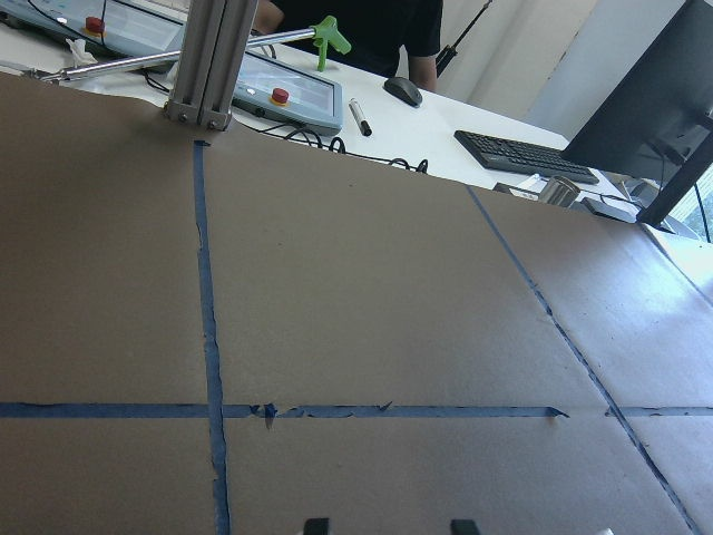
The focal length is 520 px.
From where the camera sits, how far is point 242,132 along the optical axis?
638mm

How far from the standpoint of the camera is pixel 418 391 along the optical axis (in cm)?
42.8

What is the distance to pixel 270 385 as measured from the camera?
37.5 cm

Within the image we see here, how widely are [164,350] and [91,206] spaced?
0.530ft

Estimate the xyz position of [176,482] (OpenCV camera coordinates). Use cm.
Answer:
(-10.4, 12.2, 29.9)

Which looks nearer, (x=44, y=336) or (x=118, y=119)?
(x=44, y=336)

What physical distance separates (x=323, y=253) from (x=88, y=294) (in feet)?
0.72

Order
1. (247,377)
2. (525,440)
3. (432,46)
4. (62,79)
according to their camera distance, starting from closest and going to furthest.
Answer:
(247,377)
(525,440)
(62,79)
(432,46)

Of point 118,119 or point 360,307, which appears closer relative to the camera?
point 360,307

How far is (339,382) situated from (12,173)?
0.32 metres

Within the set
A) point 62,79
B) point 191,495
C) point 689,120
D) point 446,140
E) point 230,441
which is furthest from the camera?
point 446,140

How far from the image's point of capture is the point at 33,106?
510mm

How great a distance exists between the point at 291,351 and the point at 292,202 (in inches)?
8.35

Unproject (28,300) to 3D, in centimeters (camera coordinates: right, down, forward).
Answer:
(-22.2, 2.0, 34.9)

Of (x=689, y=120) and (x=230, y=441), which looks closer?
(x=230, y=441)

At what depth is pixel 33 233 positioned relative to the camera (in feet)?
1.29

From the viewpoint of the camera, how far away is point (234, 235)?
48.6 centimetres

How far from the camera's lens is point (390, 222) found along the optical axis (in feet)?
2.03

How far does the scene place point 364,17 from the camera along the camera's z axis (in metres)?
1.43

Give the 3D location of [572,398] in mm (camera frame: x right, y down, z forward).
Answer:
(208, 124, 502)

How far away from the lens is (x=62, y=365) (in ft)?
1.06

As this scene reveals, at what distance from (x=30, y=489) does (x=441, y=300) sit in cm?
38.4

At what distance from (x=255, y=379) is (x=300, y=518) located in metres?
0.10
